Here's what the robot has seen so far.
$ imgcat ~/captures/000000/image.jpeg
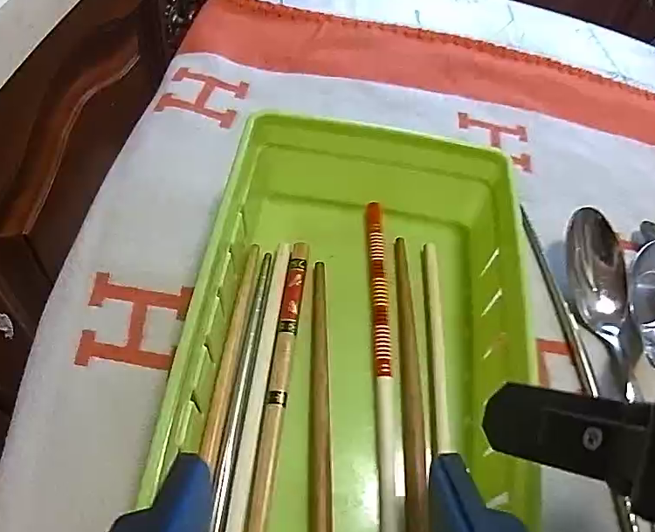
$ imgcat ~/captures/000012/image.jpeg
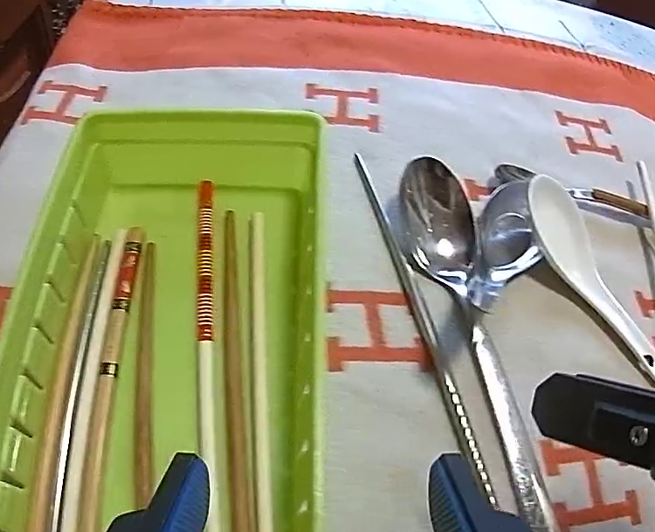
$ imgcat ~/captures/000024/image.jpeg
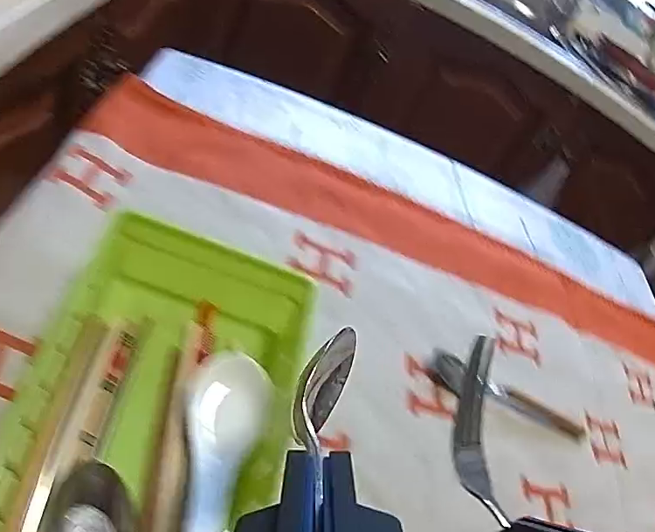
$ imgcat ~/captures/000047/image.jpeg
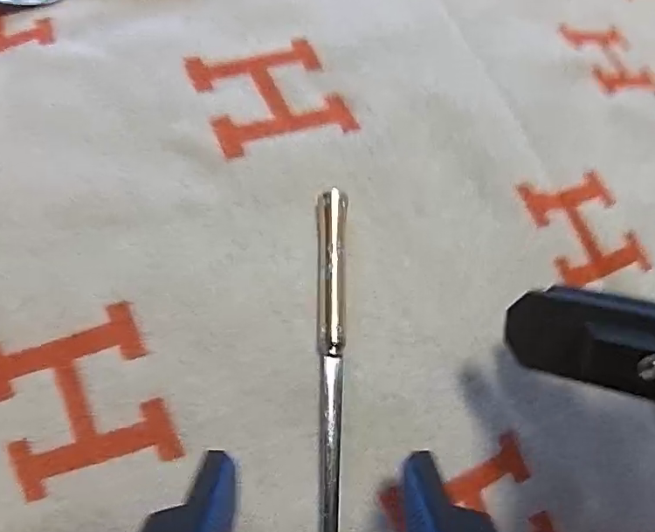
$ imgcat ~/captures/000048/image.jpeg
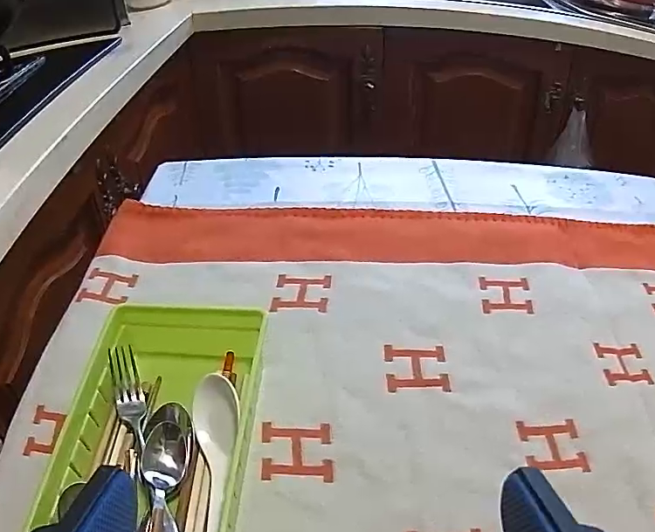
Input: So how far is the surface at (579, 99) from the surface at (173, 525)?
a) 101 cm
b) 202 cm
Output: a)
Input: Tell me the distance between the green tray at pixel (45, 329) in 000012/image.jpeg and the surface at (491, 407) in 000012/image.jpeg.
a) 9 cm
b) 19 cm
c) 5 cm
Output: b)
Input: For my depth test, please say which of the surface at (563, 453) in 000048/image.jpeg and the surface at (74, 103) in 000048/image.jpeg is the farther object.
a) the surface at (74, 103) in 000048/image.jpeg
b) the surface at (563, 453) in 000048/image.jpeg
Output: a)
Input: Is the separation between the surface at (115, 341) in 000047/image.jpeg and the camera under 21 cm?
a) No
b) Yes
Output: b)
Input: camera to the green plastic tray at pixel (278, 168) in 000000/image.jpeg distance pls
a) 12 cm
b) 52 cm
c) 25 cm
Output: c)
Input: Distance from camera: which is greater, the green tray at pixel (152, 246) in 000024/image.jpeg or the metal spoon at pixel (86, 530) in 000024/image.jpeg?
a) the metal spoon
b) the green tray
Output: b)
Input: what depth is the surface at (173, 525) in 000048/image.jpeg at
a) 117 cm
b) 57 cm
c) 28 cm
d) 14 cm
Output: c)
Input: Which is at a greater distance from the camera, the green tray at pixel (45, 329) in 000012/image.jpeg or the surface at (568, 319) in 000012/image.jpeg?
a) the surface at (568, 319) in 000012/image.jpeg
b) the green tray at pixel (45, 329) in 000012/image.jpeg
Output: a)
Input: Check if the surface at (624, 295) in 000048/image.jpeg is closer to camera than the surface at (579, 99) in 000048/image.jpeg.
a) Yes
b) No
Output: a)
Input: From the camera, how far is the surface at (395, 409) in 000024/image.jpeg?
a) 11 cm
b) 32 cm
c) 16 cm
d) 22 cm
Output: b)
